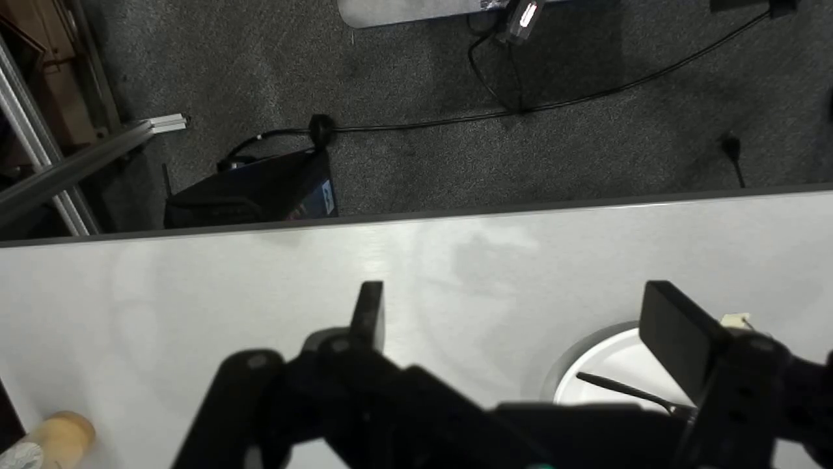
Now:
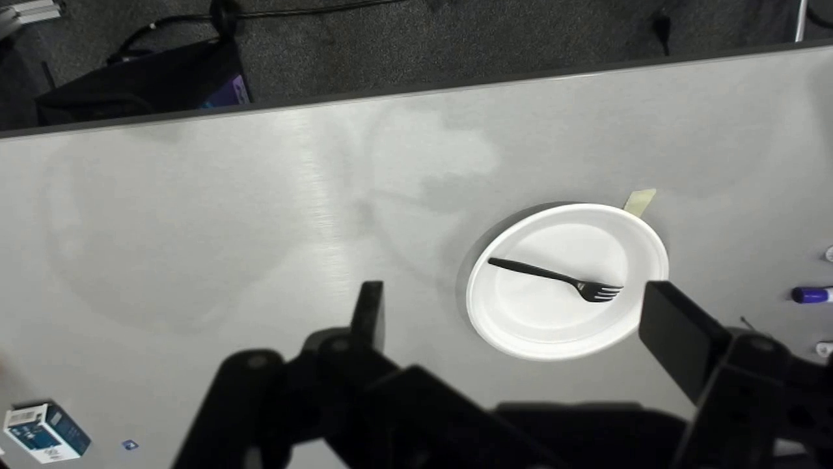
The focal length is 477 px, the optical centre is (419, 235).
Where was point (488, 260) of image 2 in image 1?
[576, 374]
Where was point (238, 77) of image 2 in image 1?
[326, 181]
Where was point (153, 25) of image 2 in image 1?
[260, 136]
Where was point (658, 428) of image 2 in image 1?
on the gripper
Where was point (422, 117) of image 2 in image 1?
[516, 234]
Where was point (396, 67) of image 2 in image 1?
[469, 176]
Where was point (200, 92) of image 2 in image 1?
[296, 195]
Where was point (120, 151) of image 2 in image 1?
[245, 252]
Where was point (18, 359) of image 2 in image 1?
[116, 437]
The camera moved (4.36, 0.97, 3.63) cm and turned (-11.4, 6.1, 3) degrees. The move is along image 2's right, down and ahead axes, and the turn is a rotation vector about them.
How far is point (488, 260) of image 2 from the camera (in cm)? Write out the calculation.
Same point in image 1: (576, 374)
Lens distortion: small
Corrected for the turn = (576, 374) rotated by (11.4, -6.1, -3) degrees = (521, 266)
Disparity in x = 521 - 488 = 33 px
Pixels from centre = 521 - 419 = 102 px
Depth = (focal length * move right - pixels from centre * move ahead) / disparity = (477 * 4.36 - 102 * 3.63) / 33 = (2079.72 - 370.26) / 33 = 1709.46 / 33 = 51.8 cm
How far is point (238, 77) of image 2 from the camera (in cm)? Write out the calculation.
Same point in image 1: (326, 181)
Lens distortion: small
Corrected for the turn = (326, 181) rotated by (11.4, -6.1, -3) degrees = (261, 85)
Disparity in x = 261 - 238 = 23 px
Pixels from centre = 261 - 419 = -158 px
Depth = (focal length * move right - pixels from centre * move ahead) / disparity = (477 * 4.36 - (-158) * 3.63) / 23 = (2079.72 - (-573.54)) / 23 = 2653.26 / 23 = 115.4 cm
